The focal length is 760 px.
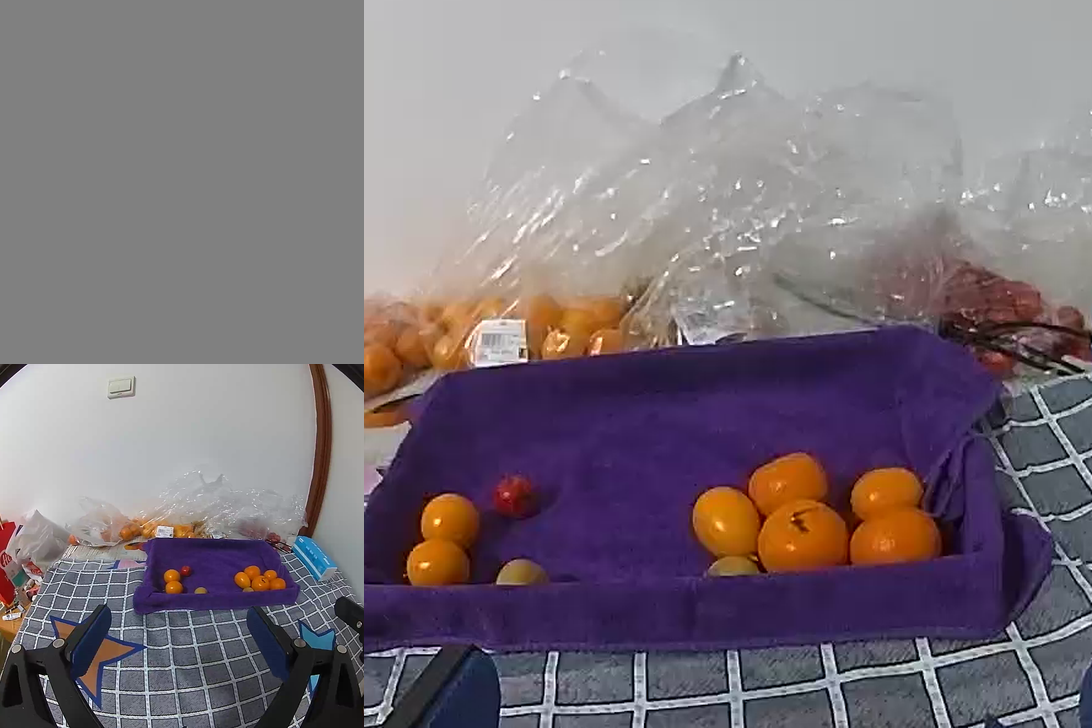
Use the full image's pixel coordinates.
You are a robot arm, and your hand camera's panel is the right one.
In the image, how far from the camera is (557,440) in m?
0.47

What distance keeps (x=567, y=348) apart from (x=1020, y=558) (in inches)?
13.34

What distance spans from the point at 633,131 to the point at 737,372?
191 mm

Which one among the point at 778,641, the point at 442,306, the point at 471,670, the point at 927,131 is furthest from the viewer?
the point at 442,306

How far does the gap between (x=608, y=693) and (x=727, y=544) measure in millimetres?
92

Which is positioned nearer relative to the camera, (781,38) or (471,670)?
(471,670)

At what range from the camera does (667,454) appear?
0.45m

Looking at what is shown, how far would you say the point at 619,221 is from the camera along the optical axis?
0.56 m

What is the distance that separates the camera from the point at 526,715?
11.84 inches

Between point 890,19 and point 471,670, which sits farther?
point 890,19

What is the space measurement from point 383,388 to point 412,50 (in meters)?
0.28

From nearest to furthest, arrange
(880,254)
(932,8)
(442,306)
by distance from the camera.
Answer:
(880,254), (932,8), (442,306)

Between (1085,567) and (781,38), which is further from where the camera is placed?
(781,38)

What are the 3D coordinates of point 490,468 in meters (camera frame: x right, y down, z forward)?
(-0.150, 0.063, 0.456)

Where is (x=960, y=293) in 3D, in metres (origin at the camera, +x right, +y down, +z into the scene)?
(0.165, -0.052, 0.520)

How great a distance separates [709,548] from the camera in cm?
36.3

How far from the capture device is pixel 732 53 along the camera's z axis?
0.56m

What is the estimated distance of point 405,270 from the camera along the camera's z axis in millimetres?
632

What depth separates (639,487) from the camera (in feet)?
1.40

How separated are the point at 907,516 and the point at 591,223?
339mm

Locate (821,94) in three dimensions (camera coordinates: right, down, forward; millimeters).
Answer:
(70, -215, 571)

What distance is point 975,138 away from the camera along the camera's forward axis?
586 mm

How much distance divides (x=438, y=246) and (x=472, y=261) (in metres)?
0.09
